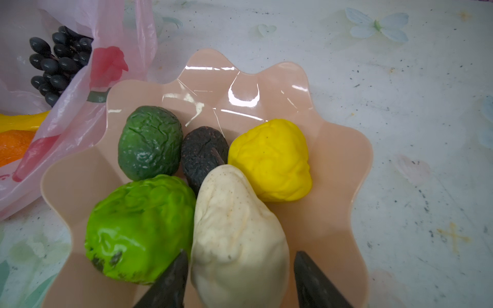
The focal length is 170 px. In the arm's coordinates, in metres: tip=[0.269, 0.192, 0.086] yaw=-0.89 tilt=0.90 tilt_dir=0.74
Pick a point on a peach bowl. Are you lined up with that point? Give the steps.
Peach bowl: pixel (335, 160)
Where the gripper would land if lowered straight down: (239, 261)
Error right in the image ≈ 0.079 m
Error up in the image ≈ 0.069 m
Image right, in the arm's axes = (cos(yaw), sin(yaw)) = (cos(-0.89), sin(-0.89)) = (0.629, -0.777)
Image up, in the arm's axes = (-sin(yaw), cos(yaw)) = (0.777, 0.629)
Move = error right × image right + error up × image up = 0.079 × (0.629, -0.777) + 0.069 × (0.777, 0.629) = (0.103, -0.018) m
Target = tip + move = (0.269, 0.192) + (0.103, -0.018) = (0.372, 0.174) m
Distance to move = √(0.103² + (-0.018)²) = 0.105 m
Lined up (within 0.02 m)? 0.105 ≥ 0.02, so no
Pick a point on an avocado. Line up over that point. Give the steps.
Avocado: pixel (149, 149)
Where the gripper would land if lowered straight down: (239, 261)
Error right in the image ≈ -0.075 m
Error up in the image ≈ 0.076 m
Image right, in the arm's axes = (cos(yaw), sin(yaw)) = (cos(-0.89), sin(-0.89)) = (0.629, -0.777)
Image up, in the arm's axes = (-sin(yaw), cos(yaw)) = (0.777, 0.629)
Move = error right × image right + error up × image up = -0.075 × (0.629, -0.777) + 0.076 × (0.777, 0.629) = (0.012, 0.106) m
Target = tip + move = (0.269, 0.192) + (0.012, 0.106) = (0.281, 0.298) m
Distance to move = √(0.012² + 0.106²) = 0.107 m
Lined up to begin with (within 0.02 m)? 0.107 ≥ 0.02, so no
